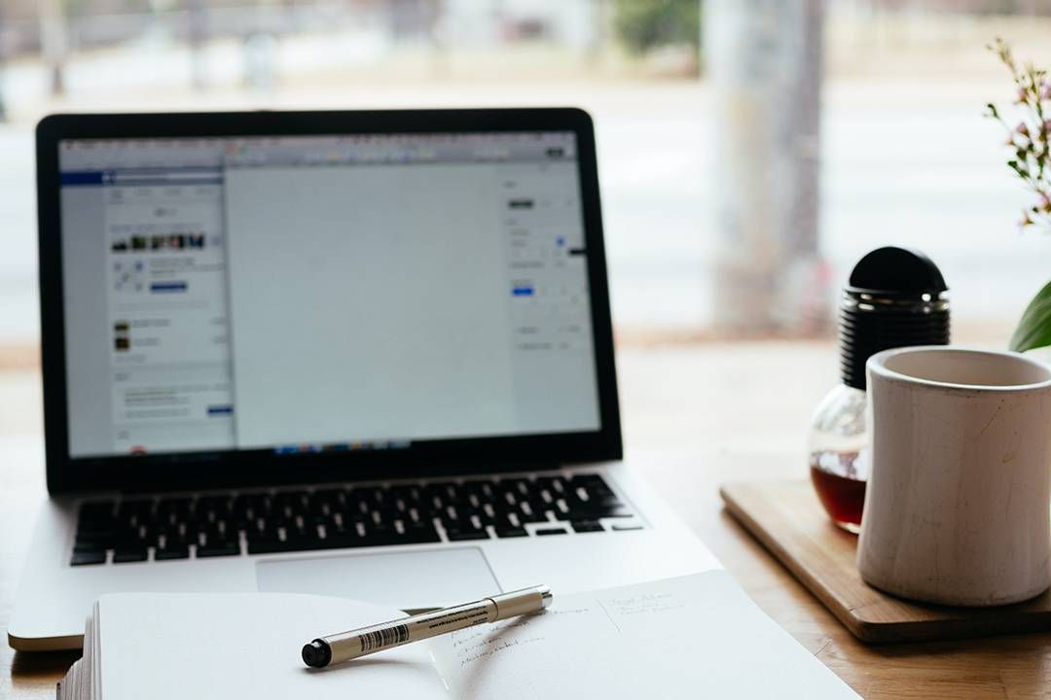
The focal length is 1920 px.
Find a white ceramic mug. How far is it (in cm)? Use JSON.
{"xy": [960, 473], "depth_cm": 84.3}
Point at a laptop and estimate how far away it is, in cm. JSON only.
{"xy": [328, 363], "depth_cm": 102.6}
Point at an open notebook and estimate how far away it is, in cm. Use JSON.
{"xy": [450, 665], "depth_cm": 79.0}
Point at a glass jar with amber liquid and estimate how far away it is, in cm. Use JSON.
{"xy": [866, 332], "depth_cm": 93.8}
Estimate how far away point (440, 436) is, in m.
1.030
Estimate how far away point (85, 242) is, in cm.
100.5
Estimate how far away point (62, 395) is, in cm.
98.9
